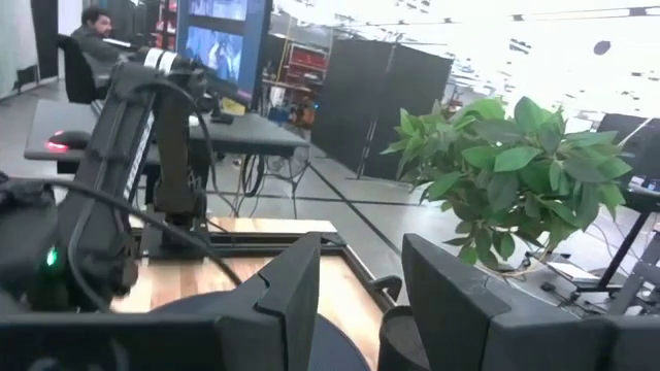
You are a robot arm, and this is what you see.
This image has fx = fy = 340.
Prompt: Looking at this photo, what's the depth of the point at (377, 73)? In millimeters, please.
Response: Maybe 3986 mm.

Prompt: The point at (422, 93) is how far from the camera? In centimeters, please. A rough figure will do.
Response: Estimated at 400 cm.

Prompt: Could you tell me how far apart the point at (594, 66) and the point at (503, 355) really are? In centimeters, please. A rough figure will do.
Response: roughly 454 cm

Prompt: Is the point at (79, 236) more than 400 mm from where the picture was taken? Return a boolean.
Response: False

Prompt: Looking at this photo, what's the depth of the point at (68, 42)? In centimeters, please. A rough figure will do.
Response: 286 cm or so.

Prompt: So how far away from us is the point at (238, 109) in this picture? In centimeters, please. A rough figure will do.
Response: It's 136 cm away.

